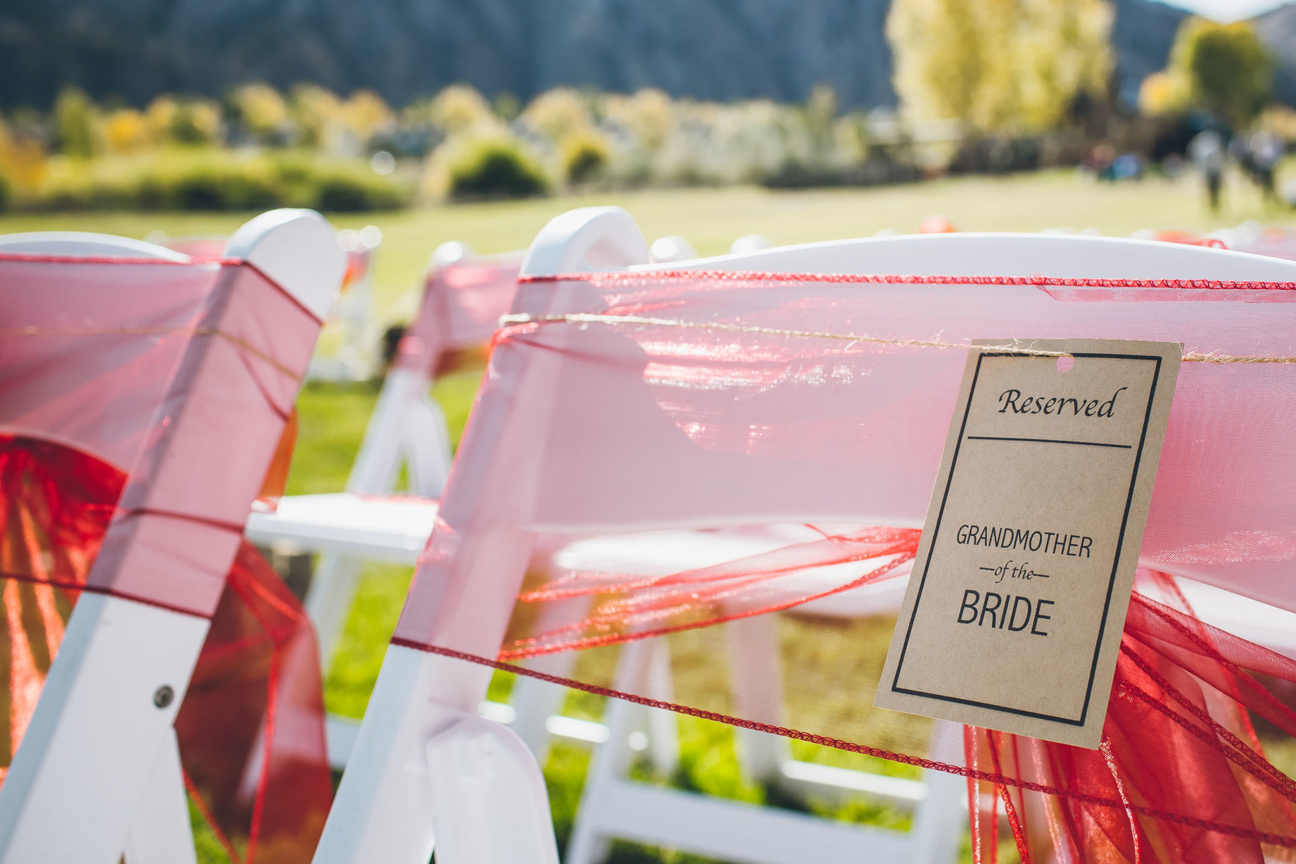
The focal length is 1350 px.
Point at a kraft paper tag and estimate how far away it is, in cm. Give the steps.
Pixel: (1032, 537)
Endpoints: (979, 725), (1094, 339)
Span in pixels = √((1094 - 979)² + (725 - 339)²) = 403 px
Actual span ≈ 15.1 cm
Depth = focal length × actual span / span in pixels = 1350 × 15.1 / 403 = 50.6 cm
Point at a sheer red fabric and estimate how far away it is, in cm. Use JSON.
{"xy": [1238, 535], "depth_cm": 49.9}
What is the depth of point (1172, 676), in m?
0.524
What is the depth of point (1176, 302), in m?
0.526
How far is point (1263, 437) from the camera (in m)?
0.500
